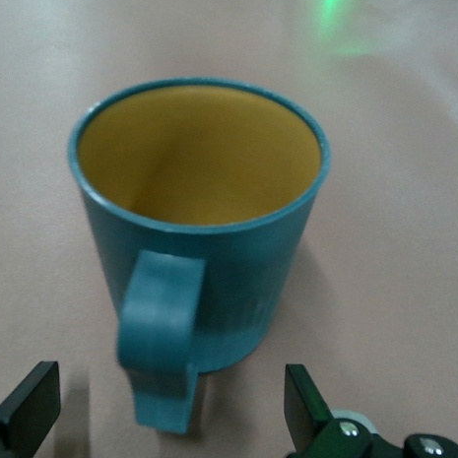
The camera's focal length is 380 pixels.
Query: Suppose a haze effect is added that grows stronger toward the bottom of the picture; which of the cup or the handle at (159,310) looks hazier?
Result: the handle
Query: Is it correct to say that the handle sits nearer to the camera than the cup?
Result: yes
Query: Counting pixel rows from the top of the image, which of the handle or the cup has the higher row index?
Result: the handle
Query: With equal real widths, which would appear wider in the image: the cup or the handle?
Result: the handle
